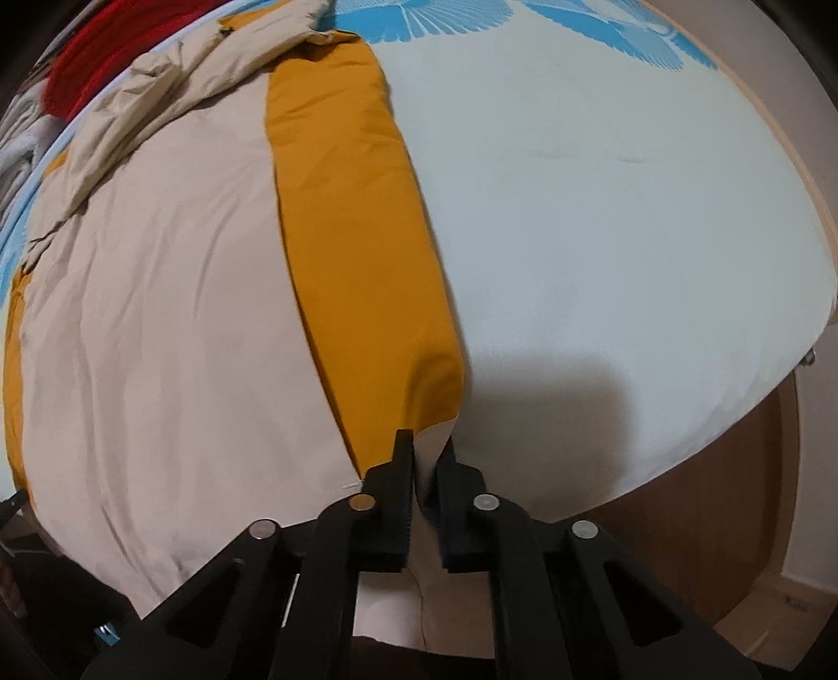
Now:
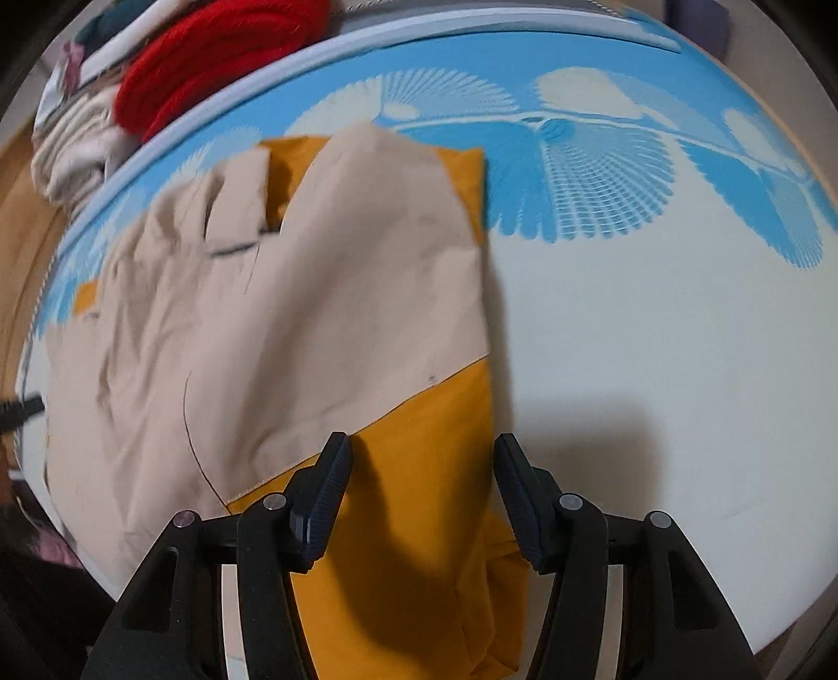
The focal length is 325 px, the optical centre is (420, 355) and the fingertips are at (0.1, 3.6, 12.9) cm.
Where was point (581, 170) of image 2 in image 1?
[432, 12]
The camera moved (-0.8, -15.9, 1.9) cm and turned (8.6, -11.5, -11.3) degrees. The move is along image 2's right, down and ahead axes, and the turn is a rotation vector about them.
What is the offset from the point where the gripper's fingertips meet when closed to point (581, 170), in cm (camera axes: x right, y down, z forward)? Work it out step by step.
Match in image 1: (432, 12)
Lens distortion: too large to triangulate
Estimated depth ~ 20.4 cm
Right of the camera ~ 12.9 cm
Down from the camera ~ -14.7 cm
Offset = (right, down, depth) - fingertips = (12.9, -14.7, 20.4) - (0.1, 3.6, 12.9) = (12.8, -18.3, 7.5) cm
If I closed now, would that point be between the fingertips? no
